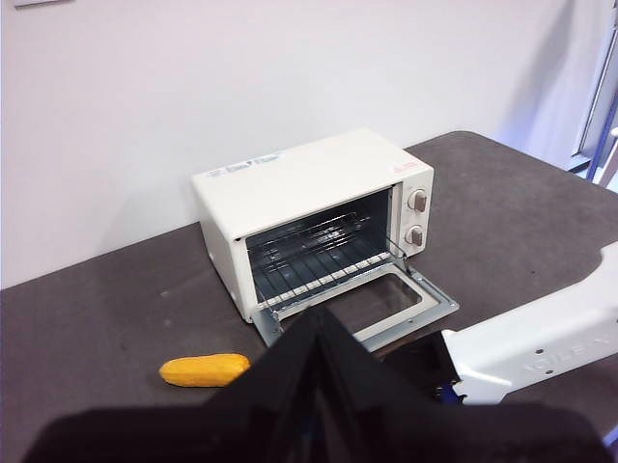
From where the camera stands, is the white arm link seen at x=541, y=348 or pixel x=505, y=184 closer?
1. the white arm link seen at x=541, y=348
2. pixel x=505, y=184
1.
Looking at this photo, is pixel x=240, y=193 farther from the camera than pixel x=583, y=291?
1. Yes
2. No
1.
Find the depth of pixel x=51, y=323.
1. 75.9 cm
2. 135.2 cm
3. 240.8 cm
1.
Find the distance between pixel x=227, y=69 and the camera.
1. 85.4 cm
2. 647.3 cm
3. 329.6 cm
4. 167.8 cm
1.
